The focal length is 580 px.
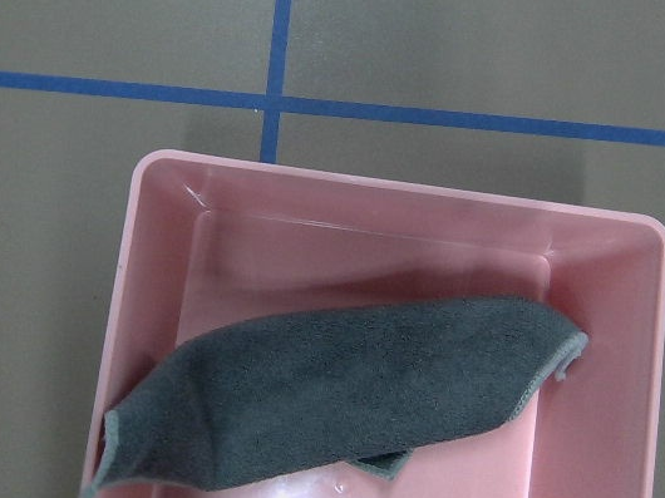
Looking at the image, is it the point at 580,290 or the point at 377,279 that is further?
the point at 377,279

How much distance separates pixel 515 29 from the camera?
38.1 centimetres

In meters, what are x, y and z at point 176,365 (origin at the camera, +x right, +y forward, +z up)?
(-0.080, 0.297, -0.060)

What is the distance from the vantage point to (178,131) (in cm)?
36.4

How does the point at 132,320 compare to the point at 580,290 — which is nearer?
the point at 132,320

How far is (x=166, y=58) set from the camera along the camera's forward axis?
1.205 ft

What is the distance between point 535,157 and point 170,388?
26.2cm

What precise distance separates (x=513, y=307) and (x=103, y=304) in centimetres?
24.4

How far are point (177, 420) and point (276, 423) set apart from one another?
0.227 feet

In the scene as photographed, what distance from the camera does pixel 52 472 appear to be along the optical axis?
34.4 centimetres

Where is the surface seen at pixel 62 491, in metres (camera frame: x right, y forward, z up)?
(-0.163, 0.343, -0.146)

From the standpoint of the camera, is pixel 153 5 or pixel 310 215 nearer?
pixel 310 215

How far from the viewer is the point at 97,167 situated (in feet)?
1.179

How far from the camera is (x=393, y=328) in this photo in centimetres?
33.7

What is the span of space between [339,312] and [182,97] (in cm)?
16.9

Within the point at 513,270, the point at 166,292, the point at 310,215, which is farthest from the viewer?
the point at 513,270

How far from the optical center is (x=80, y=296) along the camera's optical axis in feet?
1.158

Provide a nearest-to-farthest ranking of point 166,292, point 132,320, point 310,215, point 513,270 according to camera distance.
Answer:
point 132,320 → point 166,292 → point 310,215 → point 513,270

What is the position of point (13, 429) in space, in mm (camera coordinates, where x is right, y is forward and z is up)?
(-193, 344, -109)

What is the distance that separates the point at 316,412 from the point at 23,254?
0.671ft

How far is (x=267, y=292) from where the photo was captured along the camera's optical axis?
36.1cm

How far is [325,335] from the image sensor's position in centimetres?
33.9

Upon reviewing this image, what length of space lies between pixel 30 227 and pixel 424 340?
25.0cm
